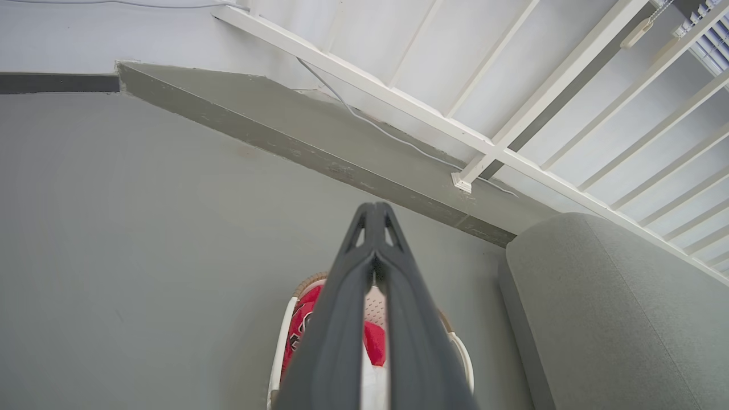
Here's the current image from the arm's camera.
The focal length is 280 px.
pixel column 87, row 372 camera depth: 0.347 meters.
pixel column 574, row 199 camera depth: 0.973 meters.
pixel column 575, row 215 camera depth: 0.662 meters.
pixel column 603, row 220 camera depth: 0.643 meters.
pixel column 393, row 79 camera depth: 0.750 meters.
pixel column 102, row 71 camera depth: 0.616 meters.
